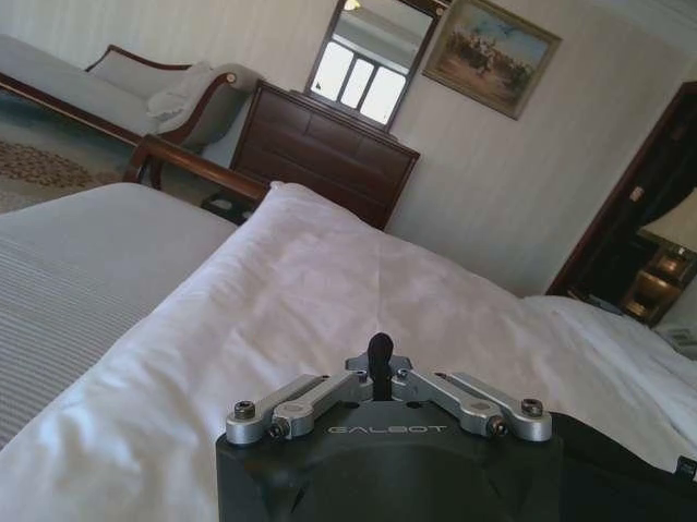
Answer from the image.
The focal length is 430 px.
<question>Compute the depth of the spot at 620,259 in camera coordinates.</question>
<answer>about 3.27 m</answer>
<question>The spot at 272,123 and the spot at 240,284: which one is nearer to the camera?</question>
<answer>the spot at 240,284</answer>
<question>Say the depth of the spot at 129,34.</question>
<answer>about 3.14 m</answer>
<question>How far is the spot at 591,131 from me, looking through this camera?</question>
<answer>about 3.25 m</answer>
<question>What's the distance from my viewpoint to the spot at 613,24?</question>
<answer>about 3.02 m</answer>
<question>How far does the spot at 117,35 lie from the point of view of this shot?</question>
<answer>about 3.15 m</answer>
